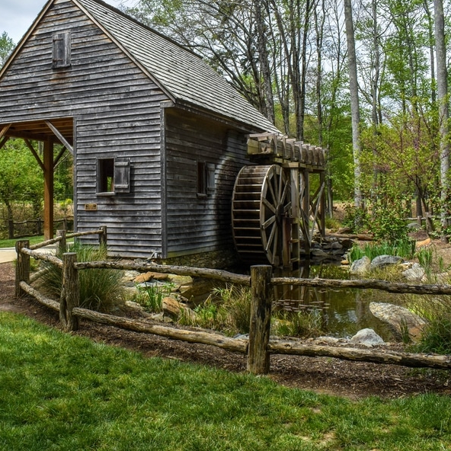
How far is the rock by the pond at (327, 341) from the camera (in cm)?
611.7
